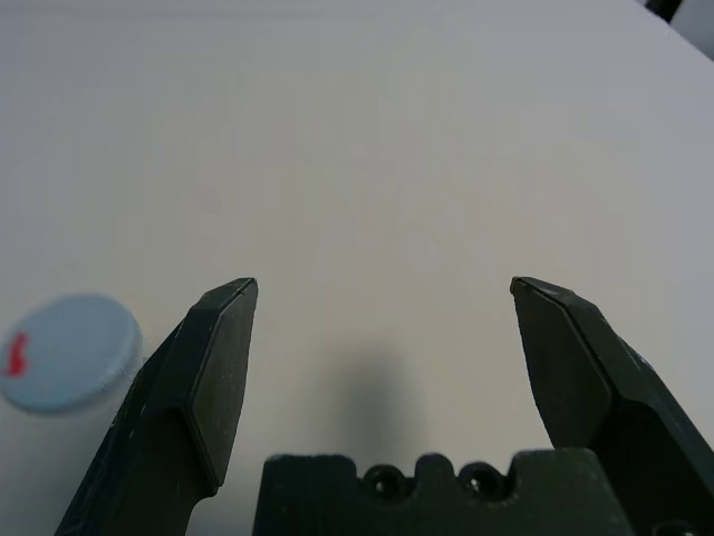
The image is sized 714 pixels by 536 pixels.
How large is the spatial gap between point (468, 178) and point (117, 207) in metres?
0.204

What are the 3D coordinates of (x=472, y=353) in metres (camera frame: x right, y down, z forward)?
(0.054, 0.039, 0.195)

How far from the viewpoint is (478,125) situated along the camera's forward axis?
0.305 meters

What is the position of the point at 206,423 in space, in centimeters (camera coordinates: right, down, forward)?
(-2.8, 3.1, 8.6)

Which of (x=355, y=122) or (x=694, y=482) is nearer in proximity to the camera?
(x=694, y=482)

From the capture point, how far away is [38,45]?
345mm

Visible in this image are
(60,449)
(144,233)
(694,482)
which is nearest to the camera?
(694,482)

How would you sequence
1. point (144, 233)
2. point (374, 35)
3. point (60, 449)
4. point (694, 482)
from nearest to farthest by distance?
point (694, 482) < point (60, 449) < point (144, 233) < point (374, 35)

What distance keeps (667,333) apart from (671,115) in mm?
205

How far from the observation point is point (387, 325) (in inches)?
7.97

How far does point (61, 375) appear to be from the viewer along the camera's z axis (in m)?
0.171

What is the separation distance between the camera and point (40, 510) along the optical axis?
0.497 feet

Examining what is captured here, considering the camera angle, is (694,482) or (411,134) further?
(411,134)

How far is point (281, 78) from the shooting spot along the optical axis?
1.087 ft

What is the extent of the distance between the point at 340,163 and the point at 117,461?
227mm

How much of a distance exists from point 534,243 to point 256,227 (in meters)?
0.151

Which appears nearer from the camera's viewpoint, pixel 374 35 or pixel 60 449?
pixel 60 449

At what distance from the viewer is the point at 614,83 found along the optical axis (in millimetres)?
349

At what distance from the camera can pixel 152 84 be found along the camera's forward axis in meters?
0.318

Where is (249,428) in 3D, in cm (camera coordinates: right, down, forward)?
(-4.0, 6.4, 17.3)

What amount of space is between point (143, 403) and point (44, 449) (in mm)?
123

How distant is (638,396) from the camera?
0.077 m

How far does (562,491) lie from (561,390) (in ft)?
0.146
